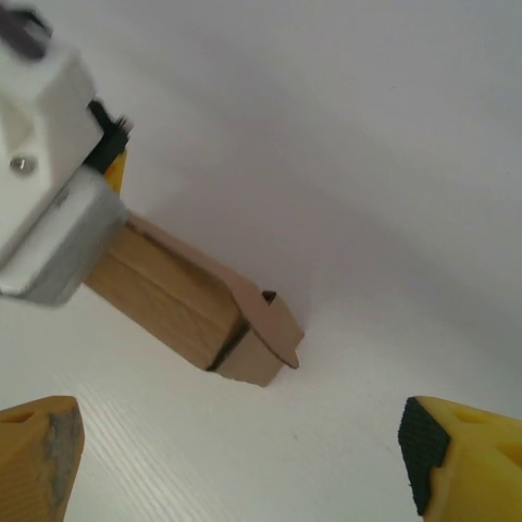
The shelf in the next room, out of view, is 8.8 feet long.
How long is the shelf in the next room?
8.8 feet.
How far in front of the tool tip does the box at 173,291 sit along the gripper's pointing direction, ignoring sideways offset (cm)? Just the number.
7.5
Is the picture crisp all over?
No, it's rather soft, with blurry parts.
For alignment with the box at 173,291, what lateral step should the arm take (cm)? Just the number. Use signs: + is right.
-2.6
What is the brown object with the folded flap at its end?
It is a small cardboard box.
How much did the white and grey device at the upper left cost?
The photo can't tell that.
